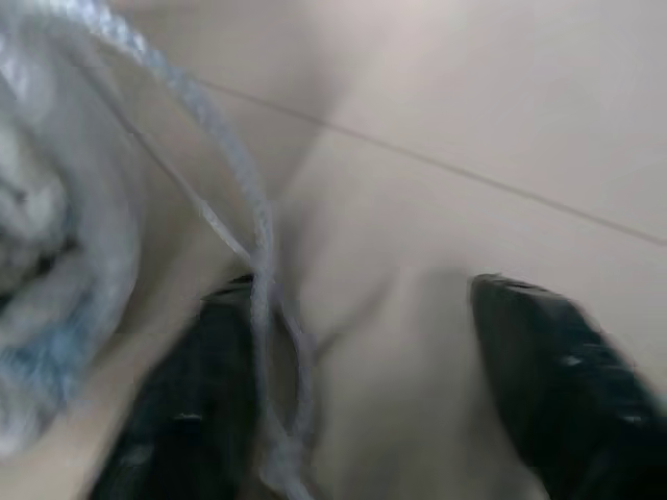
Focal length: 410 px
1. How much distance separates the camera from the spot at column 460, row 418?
0.090 m
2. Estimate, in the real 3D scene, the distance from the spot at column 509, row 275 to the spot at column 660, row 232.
0.049 m
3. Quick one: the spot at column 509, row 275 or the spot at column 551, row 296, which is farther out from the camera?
The spot at column 509, row 275
